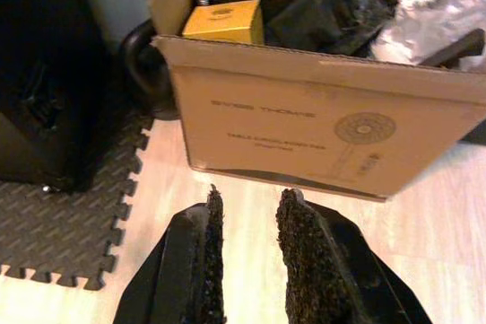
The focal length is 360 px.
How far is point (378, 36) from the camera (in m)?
0.480
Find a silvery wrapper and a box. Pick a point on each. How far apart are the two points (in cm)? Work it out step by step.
Silvery wrapper: at (440, 9), depth ≈ 40.0 cm
Box: at (230, 22), depth ≈ 46.8 cm
Difference across the image ≈ 23.1 cm
Depth difference = 46.8 − 40.0 = 6.8 cm
Total distance = √(difference across the image² + depth difference²) = √(23.1² + 6.8²) = 24.1 cm
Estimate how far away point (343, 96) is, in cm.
45.9
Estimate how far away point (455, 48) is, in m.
0.391
